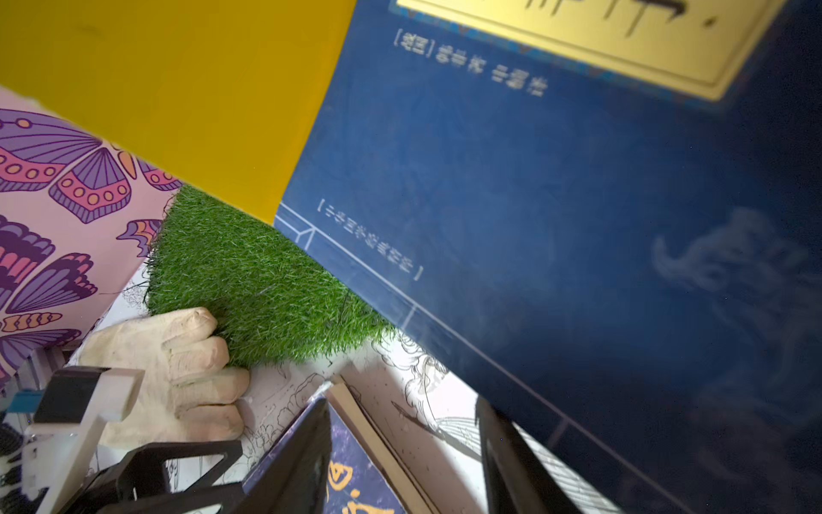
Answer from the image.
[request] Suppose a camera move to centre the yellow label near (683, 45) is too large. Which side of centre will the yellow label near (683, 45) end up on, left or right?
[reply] Left
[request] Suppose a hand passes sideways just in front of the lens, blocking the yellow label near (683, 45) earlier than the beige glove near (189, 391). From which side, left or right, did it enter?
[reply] Right
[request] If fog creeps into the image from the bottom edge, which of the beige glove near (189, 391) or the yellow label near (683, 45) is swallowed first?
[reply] The beige glove
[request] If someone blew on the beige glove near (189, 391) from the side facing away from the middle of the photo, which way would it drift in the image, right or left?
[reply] Right
